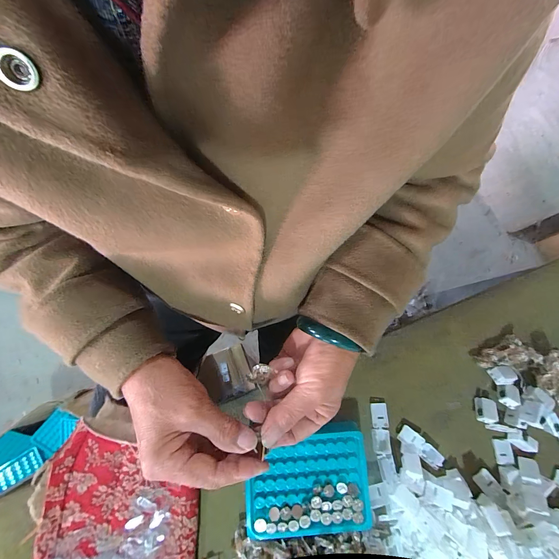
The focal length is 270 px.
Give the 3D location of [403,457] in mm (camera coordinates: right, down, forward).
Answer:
(144, 208, 319)

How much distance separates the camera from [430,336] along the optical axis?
36.0 centimetres

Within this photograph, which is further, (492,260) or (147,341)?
(492,260)

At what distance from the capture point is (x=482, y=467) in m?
0.321

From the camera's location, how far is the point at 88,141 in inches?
3.94

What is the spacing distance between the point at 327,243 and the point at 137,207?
126mm

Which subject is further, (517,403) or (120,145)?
(517,403)

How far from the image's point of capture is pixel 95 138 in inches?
3.96

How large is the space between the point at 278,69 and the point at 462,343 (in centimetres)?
38.0

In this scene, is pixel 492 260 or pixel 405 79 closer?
pixel 405 79

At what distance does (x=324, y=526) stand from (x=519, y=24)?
0.398 m

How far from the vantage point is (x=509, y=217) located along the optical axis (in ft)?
3.332

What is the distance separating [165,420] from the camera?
0.670 ft

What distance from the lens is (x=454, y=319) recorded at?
14.22 inches

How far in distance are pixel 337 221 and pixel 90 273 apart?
0.729ft

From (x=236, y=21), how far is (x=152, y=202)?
0.353 feet

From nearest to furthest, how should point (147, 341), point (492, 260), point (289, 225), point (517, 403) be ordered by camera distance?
point (289, 225) → point (147, 341) → point (517, 403) → point (492, 260)

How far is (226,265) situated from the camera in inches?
9.23

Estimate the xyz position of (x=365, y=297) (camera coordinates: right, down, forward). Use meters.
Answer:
(0.076, 0.016, 0.240)

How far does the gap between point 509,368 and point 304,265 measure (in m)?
0.307

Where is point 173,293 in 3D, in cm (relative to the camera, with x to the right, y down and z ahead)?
(-10.0, 1.3, 25.8)

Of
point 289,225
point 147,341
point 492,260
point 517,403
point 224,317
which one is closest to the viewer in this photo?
point 289,225

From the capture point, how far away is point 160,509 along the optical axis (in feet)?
0.969
